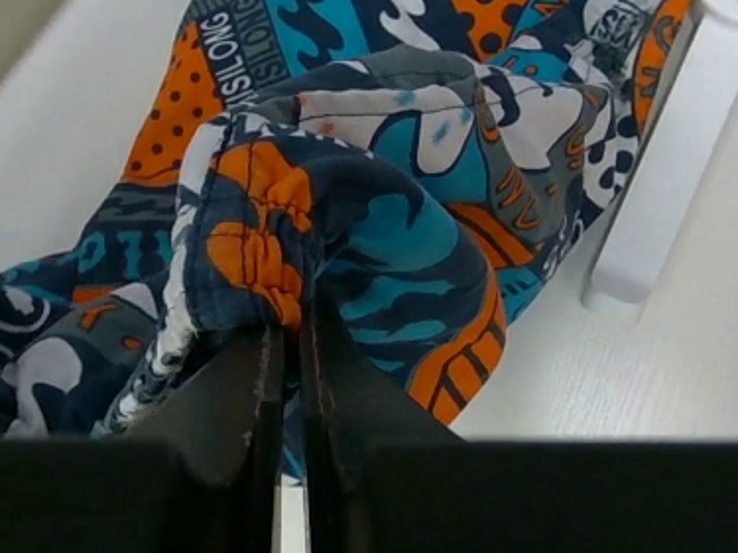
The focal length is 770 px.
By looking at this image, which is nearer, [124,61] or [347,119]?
[347,119]

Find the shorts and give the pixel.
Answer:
(422, 189)

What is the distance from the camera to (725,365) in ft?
1.31

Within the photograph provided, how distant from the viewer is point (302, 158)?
0.14 meters

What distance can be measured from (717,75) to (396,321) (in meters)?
0.29

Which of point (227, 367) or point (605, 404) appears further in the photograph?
point (605, 404)

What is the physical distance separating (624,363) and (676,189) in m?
0.09

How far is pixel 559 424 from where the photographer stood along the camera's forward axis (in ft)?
1.35

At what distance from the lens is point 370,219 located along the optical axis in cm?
15.5

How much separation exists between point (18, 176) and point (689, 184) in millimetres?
403

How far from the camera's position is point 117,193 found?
0.44 meters

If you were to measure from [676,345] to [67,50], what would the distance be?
1.339 feet

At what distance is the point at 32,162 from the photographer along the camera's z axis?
0.49m

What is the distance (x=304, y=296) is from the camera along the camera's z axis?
12.8cm

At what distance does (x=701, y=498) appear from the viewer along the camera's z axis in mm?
35

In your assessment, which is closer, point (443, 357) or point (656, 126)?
point (443, 357)

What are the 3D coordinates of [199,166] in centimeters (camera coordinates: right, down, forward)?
(-3.1, -2.0, 14.0)

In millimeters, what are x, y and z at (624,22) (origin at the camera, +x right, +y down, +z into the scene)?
(134, -133, 405)
